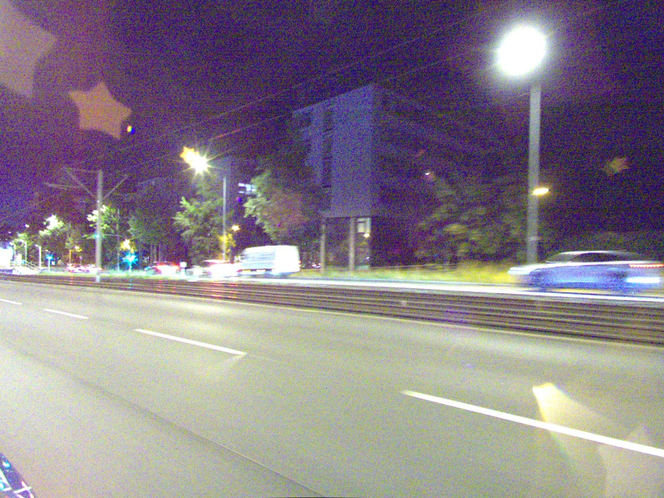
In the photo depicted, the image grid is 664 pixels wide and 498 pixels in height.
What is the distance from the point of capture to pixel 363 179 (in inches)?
1815

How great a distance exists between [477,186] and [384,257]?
16134 mm

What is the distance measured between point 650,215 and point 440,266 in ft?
74.2

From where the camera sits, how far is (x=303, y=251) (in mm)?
33547

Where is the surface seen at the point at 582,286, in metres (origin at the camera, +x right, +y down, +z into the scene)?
(9.40, 1.35, 15.96)

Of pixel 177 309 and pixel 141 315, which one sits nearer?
pixel 141 315

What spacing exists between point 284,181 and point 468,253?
642 inches

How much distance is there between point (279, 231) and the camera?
120 ft

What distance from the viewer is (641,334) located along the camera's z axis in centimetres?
648

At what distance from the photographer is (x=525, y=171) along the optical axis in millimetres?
32070

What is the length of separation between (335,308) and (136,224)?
179 feet

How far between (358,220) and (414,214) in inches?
317

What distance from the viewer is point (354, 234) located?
47808 millimetres

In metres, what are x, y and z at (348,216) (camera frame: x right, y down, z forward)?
(1.87, -3.62, 47.62)

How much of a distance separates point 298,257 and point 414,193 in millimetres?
23271

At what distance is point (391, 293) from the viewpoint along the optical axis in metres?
15.0

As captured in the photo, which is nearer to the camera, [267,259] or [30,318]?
[30,318]

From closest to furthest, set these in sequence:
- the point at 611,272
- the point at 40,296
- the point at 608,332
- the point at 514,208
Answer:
1. the point at 608,332
2. the point at 611,272
3. the point at 40,296
4. the point at 514,208

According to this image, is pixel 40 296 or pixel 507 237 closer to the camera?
pixel 40 296

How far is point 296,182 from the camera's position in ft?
118

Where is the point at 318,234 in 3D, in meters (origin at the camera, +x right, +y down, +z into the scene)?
(-1.27, -1.33, 38.46)

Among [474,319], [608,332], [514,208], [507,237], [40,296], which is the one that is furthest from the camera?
[507,237]

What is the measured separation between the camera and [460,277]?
26.8 m
